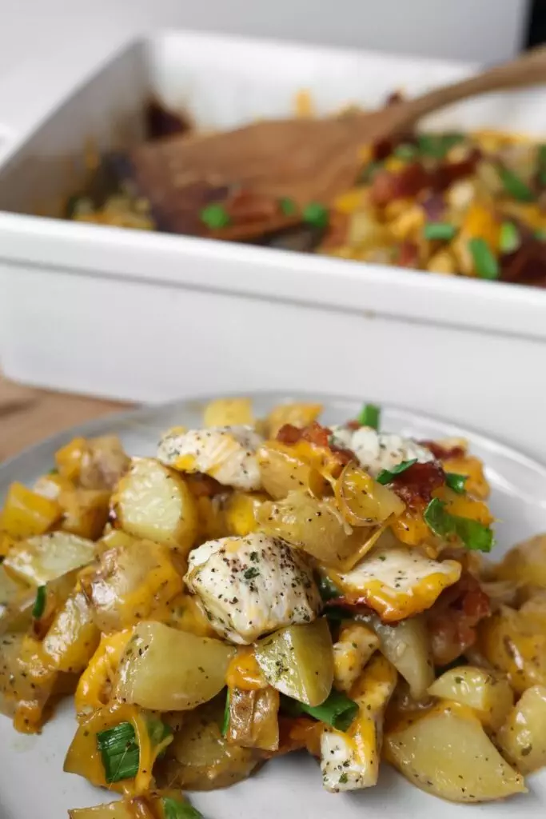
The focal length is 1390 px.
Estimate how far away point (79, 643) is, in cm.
35.7
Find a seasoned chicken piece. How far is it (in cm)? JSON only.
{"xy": [361, 736], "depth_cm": 33.7}
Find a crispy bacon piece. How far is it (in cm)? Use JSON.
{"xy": [456, 618], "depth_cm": 36.1}
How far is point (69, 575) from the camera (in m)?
0.37
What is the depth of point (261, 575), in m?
0.34
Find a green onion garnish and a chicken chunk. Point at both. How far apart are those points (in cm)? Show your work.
Green onion garnish: at (327, 710), depth ≈ 33.9 cm
Chicken chunk: at (252, 585), depth ≈ 33.9 cm
Offset in the image plane ≈ 3.5 cm
Depth offset = 33.9 - 33.9 = 0.0 cm
Distance = √(offset in the image plane² + depth offset²) = √(3.5² + 0.0²) = 3.5 cm
